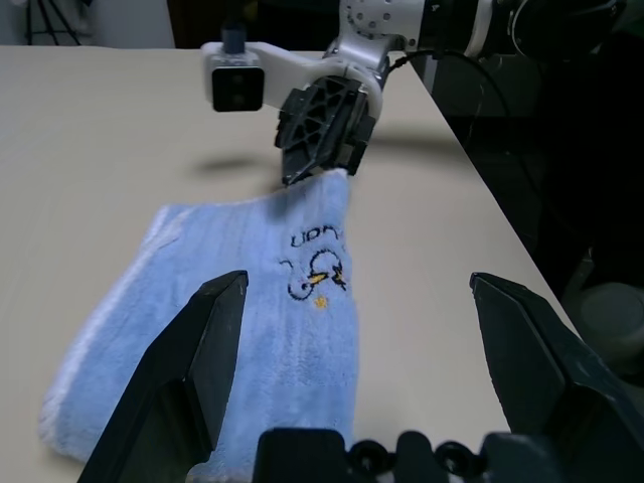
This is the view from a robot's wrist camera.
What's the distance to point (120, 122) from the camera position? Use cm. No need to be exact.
Its depth is about 43 centimeters.
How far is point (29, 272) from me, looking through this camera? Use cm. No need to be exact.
Around 24 centimeters.
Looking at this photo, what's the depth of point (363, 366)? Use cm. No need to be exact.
About 20 centimeters from the camera.
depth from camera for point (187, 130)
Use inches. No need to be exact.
Approximately 16 inches.
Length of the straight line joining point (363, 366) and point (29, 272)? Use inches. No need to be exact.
Estimated: 8 inches.
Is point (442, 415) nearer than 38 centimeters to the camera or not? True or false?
true
